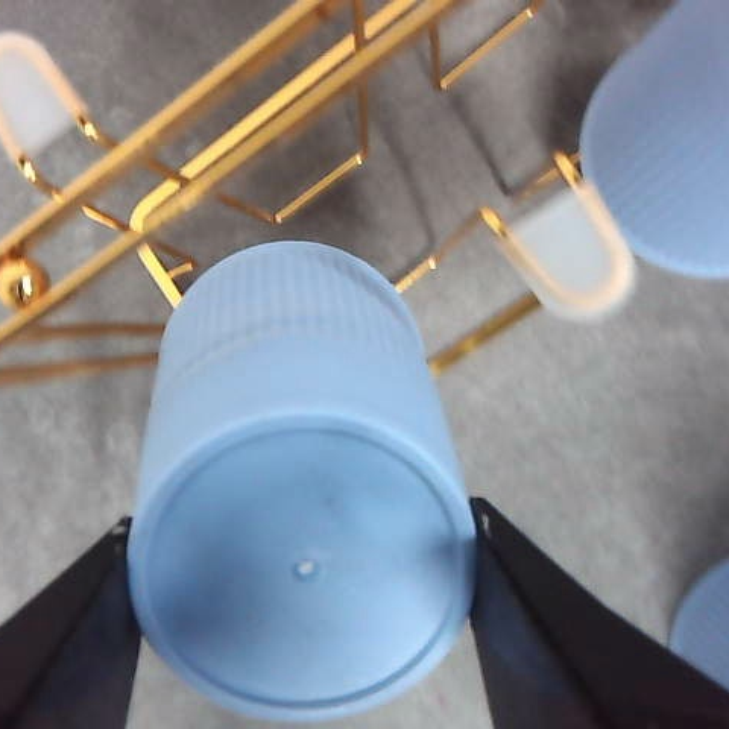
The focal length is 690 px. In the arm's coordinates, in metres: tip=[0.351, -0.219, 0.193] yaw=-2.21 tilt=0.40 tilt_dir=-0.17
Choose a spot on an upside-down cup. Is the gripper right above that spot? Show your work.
Upside-down cup: at (302, 555)
Going straight down, the gripper lands at: (311, 530)
Error right in the picture ≈ 0.002 m
Error up in the picture ≈ 0.000 m
Picture right, in the arm's axes = (cos(yaw), sin(yaw)) = (cos(-2.21), sin(-2.21)) = (-0.597, -0.803)
Picture up, in the arm's axes = (-sin(yaw), cos(yaw)) = (0.803, -0.597)
Move = error right × picture right + error up × picture up = 0.002 × (-0.597, -0.803) + 0.000 × (0.803, -0.597) = (-0.001, -0.002) m
Target = tip + move = (0.351, -0.219) + (-0.001, -0.002) = (0.350, -0.221) m
Length of the move = √((-0.001)² + (-0.002)²) = 0.002 m
Lined up (within 0.02 m)? 0.002 < 0.02, so yes
